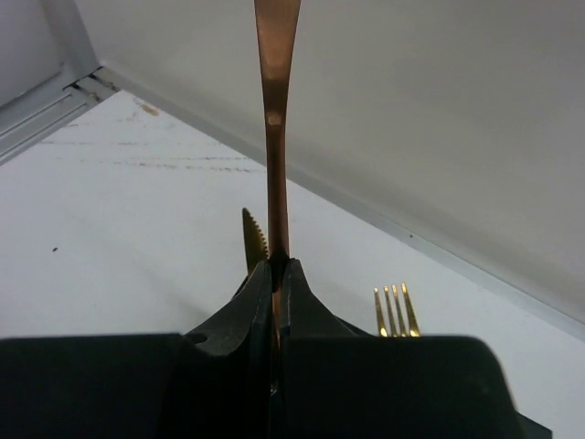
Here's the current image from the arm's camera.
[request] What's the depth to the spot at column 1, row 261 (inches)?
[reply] approximately 13.2in
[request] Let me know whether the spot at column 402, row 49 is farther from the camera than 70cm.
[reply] nope
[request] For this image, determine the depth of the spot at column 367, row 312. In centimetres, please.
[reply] approximately 35.2cm
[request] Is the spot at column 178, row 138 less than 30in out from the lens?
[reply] yep
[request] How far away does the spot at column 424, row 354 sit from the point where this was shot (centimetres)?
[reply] approximately 3.2cm
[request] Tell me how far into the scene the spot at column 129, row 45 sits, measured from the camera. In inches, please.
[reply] approximately 18.5in
